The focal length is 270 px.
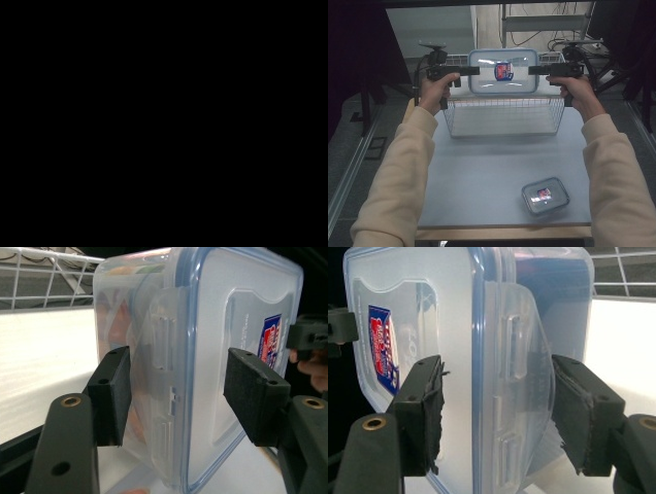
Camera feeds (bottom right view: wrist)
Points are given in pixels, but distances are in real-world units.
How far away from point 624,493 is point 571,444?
2.0 cm

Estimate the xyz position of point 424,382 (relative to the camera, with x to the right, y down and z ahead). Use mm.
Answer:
(-21, 4, 80)

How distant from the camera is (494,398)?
8.8cm

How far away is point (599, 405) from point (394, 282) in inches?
5.98

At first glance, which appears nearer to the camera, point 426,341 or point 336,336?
point 426,341

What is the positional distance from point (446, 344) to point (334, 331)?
0.487ft

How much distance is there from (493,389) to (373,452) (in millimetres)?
42

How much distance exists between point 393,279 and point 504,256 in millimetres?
119

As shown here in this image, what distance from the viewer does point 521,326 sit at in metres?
0.09

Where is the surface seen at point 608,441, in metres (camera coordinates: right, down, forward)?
(0.032, 0.019, 0.076)

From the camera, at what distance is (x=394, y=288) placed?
0.571 feet

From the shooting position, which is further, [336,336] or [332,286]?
[332,286]

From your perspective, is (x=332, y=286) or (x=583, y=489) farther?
(x=332, y=286)

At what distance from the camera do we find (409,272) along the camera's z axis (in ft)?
0.48

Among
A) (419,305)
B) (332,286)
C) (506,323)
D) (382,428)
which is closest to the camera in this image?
(382,428)

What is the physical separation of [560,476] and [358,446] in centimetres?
32.5

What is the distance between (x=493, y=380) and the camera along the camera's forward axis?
86mm

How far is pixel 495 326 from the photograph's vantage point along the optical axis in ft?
0.27

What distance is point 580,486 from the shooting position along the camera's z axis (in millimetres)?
324

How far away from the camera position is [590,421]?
75 millimetres

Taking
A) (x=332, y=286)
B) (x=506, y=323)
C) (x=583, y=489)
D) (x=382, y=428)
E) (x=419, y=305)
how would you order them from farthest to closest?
1. (x=332, y=286)
2. (x=583, y=489)
3. (x=419, y=305)
4. (x=506, y=323)
5. (x=382, y=428)

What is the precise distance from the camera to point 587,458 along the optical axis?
0.08 meters

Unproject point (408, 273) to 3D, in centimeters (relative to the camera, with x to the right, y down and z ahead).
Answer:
(-4.8, -5.5, 14.8)
